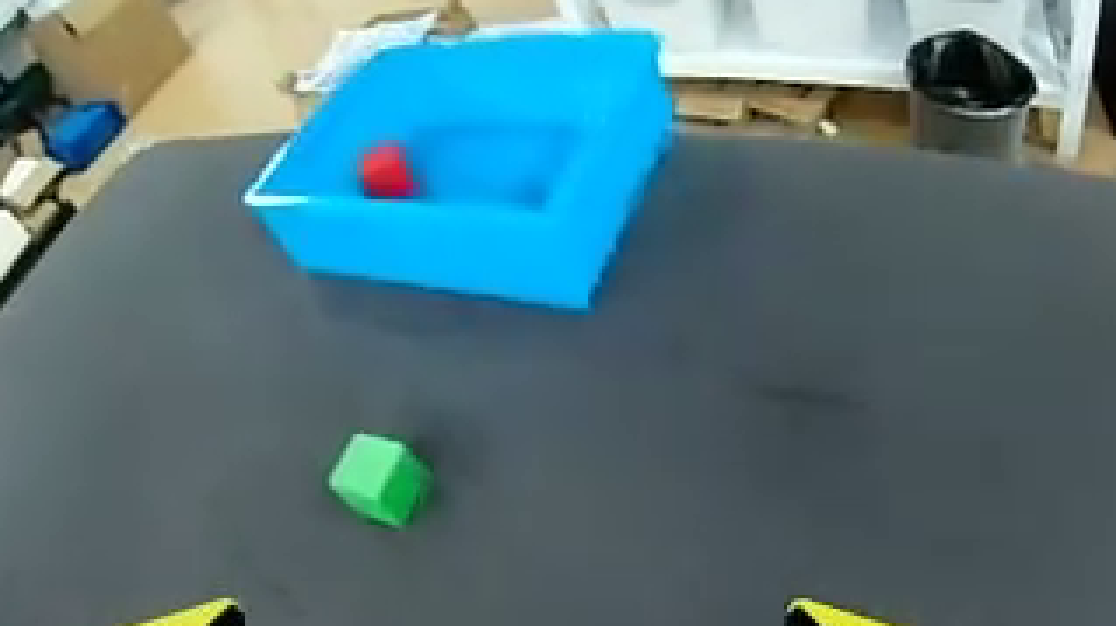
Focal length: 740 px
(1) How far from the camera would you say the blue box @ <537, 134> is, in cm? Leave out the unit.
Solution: 49.3
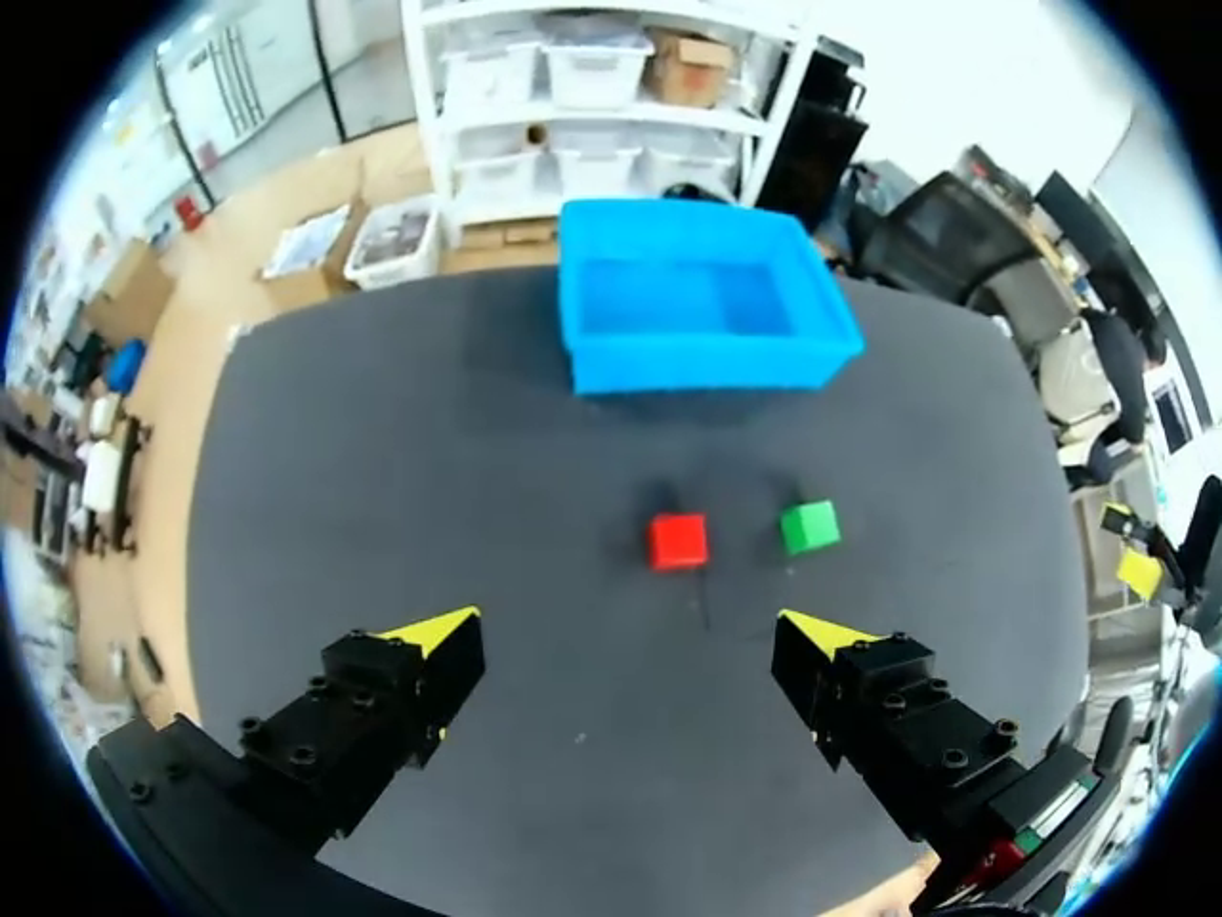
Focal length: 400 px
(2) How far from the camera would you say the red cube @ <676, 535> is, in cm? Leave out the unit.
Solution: 24.4
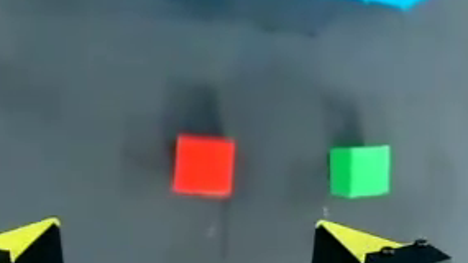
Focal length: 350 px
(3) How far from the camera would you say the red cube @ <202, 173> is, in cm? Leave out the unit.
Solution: 18.0
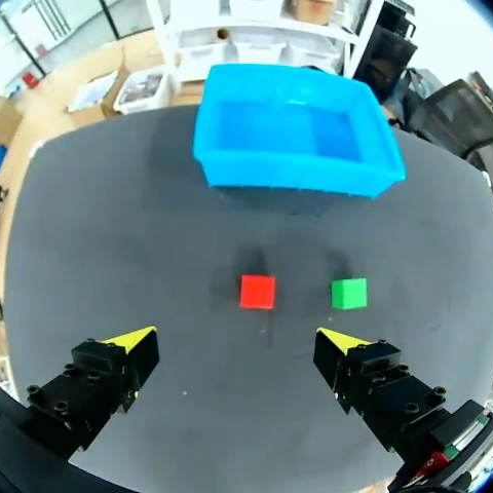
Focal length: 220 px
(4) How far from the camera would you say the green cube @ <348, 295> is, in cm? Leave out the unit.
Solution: 19.7
